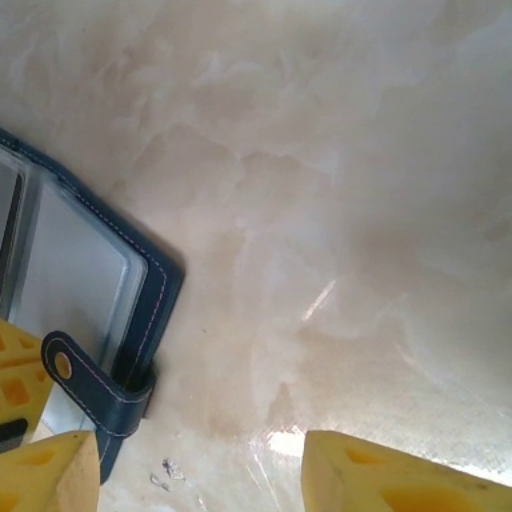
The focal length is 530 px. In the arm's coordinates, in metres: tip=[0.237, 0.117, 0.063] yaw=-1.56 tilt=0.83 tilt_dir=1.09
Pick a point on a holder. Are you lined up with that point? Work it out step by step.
Holder: pixel (151, 282)
Spot straight below the gripper: (347, 383)
Error right in the picture ≈ -0.065 m
Error up in the picture ≈ 0.021 m
Picture right, in the arm's axes = (cos(yaw), sin(yaw)) = (cos(-1.56), sin(-1.56)) = (0.011, -1.000)
Picture up, in the arm's axes = (-sin(yaw), cos(yaw)) = (1.000, 0.011)
Move = error right × picture right + error up × picture up = -0.065 × (0.011, -1.000) + 0.021 × (1.000, 0.011) = (0.020, 0.065) m
Goal = tip + move = (0.237, 0.117) + (0.020, 0.065) = (0.257, 0.182) m
Distance to move = √(0.020² + 0.065²) = 0.068 m
Lined up (within 0.02 m)? 0.068 ≥ 0.02, so no
